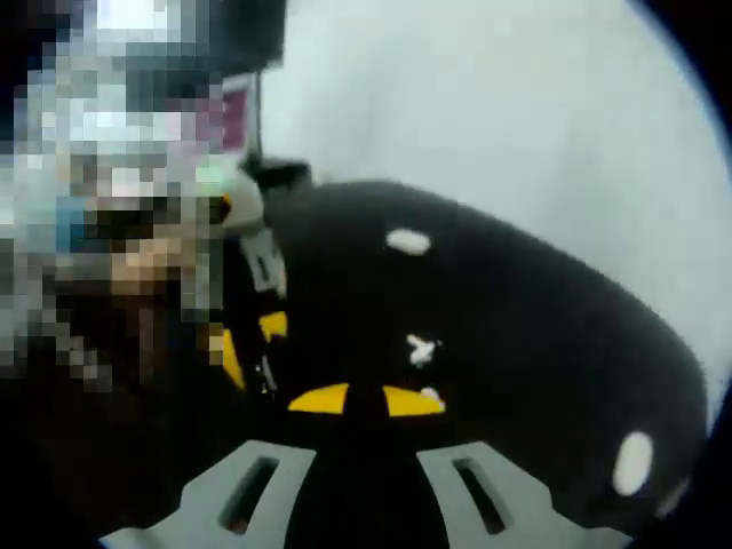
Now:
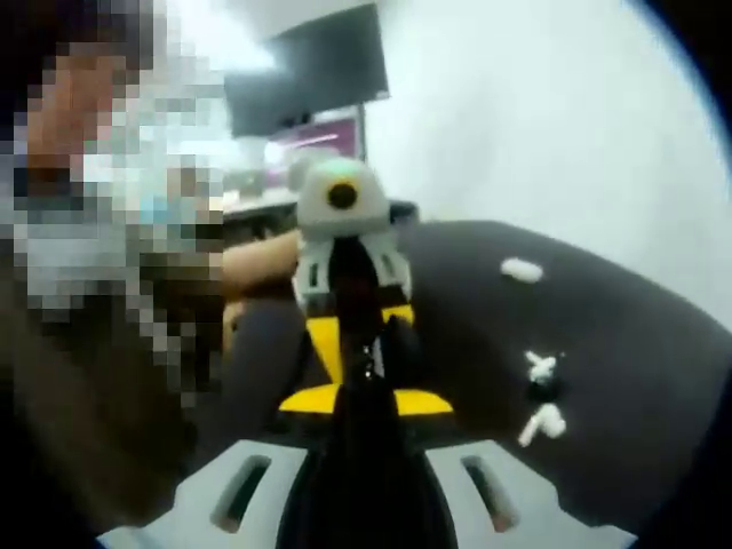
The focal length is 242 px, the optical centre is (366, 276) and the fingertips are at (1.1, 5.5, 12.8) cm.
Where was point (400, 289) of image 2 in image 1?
[275, 292]
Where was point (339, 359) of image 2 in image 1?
[240, 373]
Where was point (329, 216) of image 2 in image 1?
[206, 230]
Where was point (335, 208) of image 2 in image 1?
[211, 223]
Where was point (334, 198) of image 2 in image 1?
[211, 213]
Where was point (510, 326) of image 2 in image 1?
[394, 307]
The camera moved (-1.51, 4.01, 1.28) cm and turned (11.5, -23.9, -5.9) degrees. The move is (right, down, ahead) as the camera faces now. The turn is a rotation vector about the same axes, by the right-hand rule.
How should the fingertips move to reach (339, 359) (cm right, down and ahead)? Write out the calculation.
Match in image 1: (240, 373)
Lens distortion: too large to triangulate
Estimated depth ≈ 14.3 cm
Right of the camera ≈ -1.7 cm
Down from the camera ≈ 5.1 cm
From the fingertips = (right, down, depth) - fingertips = (-1.7, 5.1, 14.3) - (1.1, 5.5, 12.8) = (-2.8, -0.4, 1.5) cm
Between the fingers? no
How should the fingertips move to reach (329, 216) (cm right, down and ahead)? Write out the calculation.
Match in image 1: (206, 230)
Lens distortion: too large to triangulate
Estimated depth ≈ 19.0 cm
Right of the camera ≈ -2.9 cm
Down from the camera ≈ -4.9 cm
From the fingertips = (right, down, depth) - fingertips = (-2.9, -4.9, 19.0) - (1.1, 5.5, 12.8) = (-4.0, -10.4, 6.2) cm
Between the fingers? no
